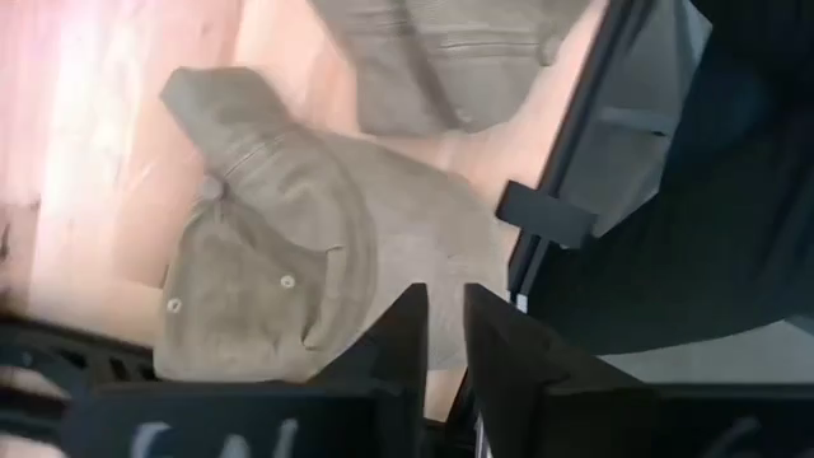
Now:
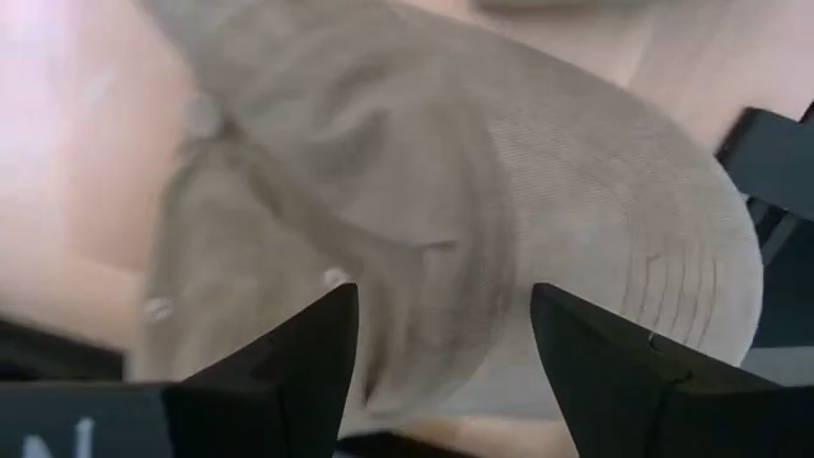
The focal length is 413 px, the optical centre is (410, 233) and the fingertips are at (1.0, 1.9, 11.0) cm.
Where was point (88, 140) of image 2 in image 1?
[137, 200]
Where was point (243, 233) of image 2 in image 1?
[231, 259]
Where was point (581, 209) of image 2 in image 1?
[414, 237]
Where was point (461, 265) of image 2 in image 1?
[346, 257]
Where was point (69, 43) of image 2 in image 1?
[133, 143]
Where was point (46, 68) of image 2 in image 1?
[116, 156]
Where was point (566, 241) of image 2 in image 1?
[403, 248]
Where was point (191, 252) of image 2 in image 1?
[198, 272]
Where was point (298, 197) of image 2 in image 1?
[265, 234]
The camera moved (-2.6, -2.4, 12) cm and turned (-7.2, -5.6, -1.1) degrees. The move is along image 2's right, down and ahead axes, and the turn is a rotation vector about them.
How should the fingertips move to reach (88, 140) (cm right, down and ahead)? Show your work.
Match in image 1: (137, 200)
Lens distortion: small
Corrected for the turn = (137, 200) rotated by (7.2, 5.6, 1.1) degrees = (189, 146)
Parallax in x = 189 − 88 = 101 px
Pixels from centre = 189 − 410 = -221 px
Depth = (focal length × move right − pixels from centre × move ahead) ÷ parallax = (413 × (-2.6) − (-221) × 12) ÷ 101 = (-1073.8 − (-2652)) ÷ 101 = 1578.2 ÷ 101 = 15.6 cm
Right of the camera ≈ -12.3 cm
Down from the camera ≈ -3.6 cm
Offset = (right, down, depth) − fingertips = (-12.3, -3.6, 15.6) − (1.0, 1.9, 11.0) = (-13.3, -5.5, 4.6) cm
Between the fingers? no
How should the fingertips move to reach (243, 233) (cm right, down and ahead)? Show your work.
Match in image 1: (231, 259)
Lens distortion: small
Corrected for the turn = (231, 259) rotated by (7.2, 5.6, 1.1) degrees = (277, 204)
Parallax in x = 277 − 243 = 34 px
Pixels from centre = 277 − 410 = -133 px
Depth = (focal length × move right − pixels from centre × move ahead) ÷ parallax = (413 × (-2.6) − (-133) × 12) ÷ 34 = (-1073.8 − (-1596)) ÷ 34 = 522.2 ÷ 34 = 15.4 cm
Right of the camera = (x − centre x) × depth ÷ focal length = (243 − 410) × 15.4 ÷ 413 = -6.2 cm
Down from the camera = (y − centre y) × depth ÷ focal length = (233 − 233) × 15.4 ÷ 413 = 0.0 cm
Offset = (right, down, depth) − fingertips = (-6.2, 0.0, 15.4) − (1.0, 1.9, 11.0) = (-7.2, -1.9, 4.4) cm
Between the fingers? no
